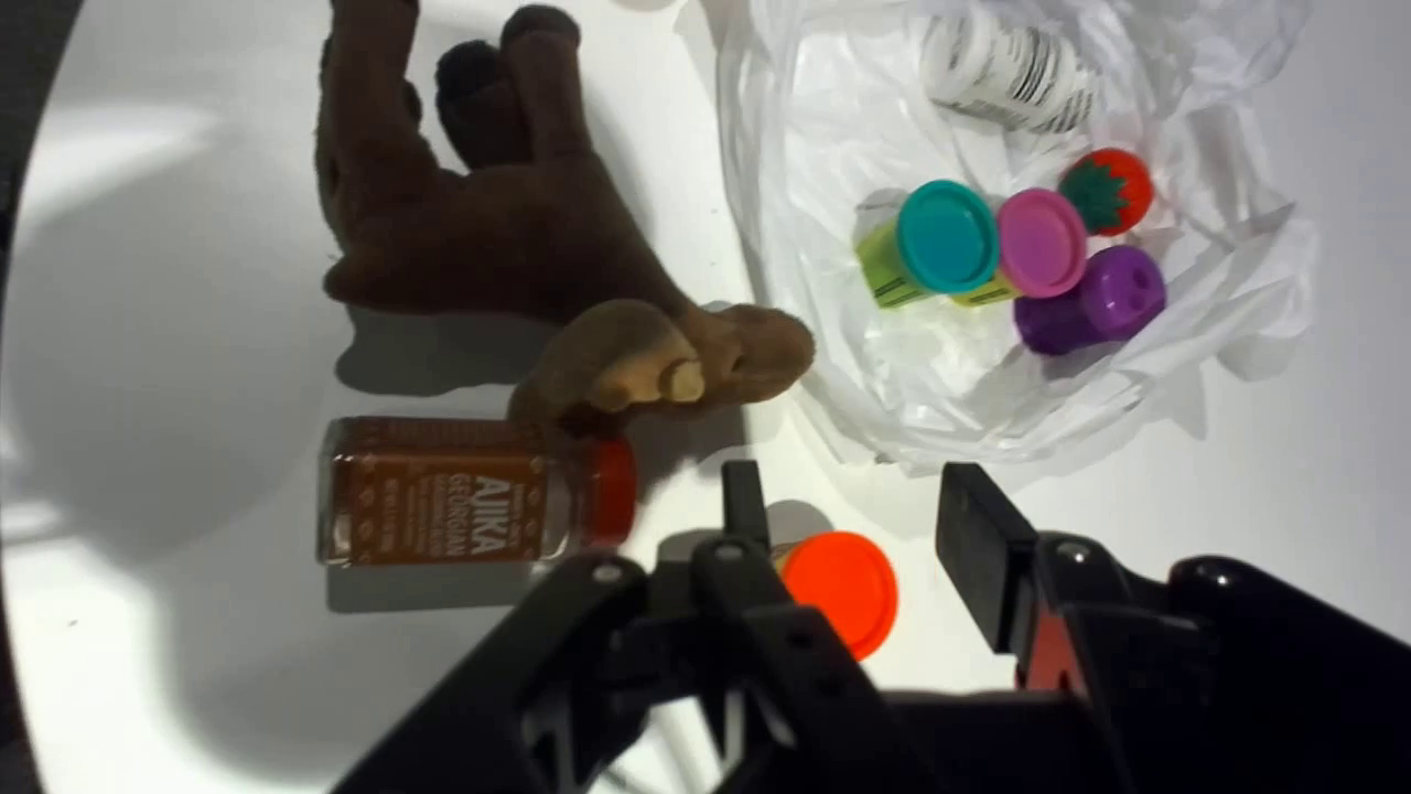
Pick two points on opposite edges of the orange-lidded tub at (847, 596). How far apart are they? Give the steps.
Actual size ~ 5.0 cm
Edge pixels: (802, 540), (892, 627)
Size in the image = sqrt((892 - 802)**2 + (627 - 540)**2) = 125 px
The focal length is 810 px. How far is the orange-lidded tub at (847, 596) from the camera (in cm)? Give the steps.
Depth = focal length * actual size / size in the image = 810 * 5.0 / 125 = 32.4 cm
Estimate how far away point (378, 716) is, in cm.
30.2
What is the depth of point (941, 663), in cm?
39.1
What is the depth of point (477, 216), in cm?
27.9
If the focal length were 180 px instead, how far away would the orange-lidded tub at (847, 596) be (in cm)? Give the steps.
Depth = focal length * actual size / size in the image = 180 * 5.0 / 125 = 7.2 cm
